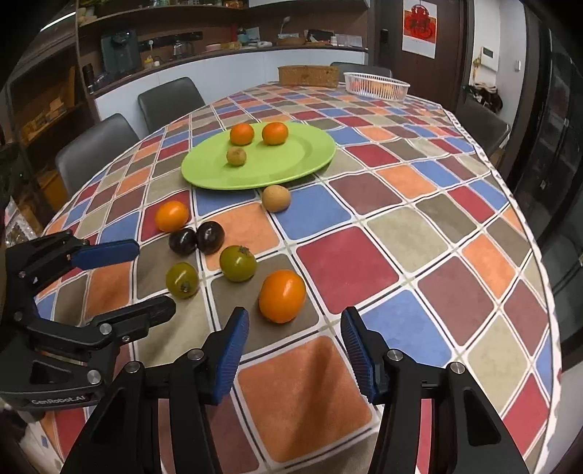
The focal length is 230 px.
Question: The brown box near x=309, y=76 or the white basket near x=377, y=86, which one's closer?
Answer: The white basket.

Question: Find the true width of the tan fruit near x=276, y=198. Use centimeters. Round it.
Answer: I'd put it at 3 centimeters.

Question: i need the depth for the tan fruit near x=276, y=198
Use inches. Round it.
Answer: Its depth is about 8 inches.

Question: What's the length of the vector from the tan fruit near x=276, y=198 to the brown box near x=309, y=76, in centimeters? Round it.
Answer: Around 84 centimeters, point to point.

